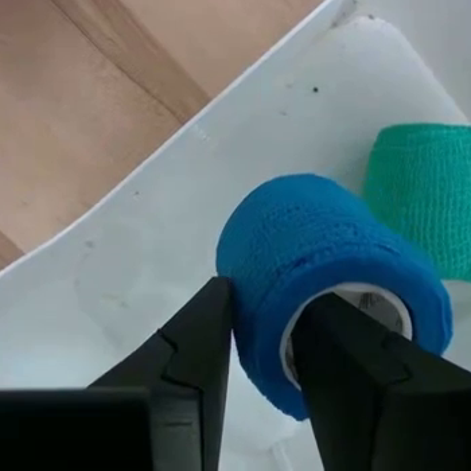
If I want the fingers aimed exactly at the blue roll at (303,242), how do I shift them without going forward in inches? Positive means right and up.
=> [0.2, 0.8]
How far is it from the fingertips to the teal-green roll at (435,195) in inches?
=> 3.0
Please tell me the depth of the blue roll at (303,242) as seen from the camera. Answer in inches.
=> 3.5
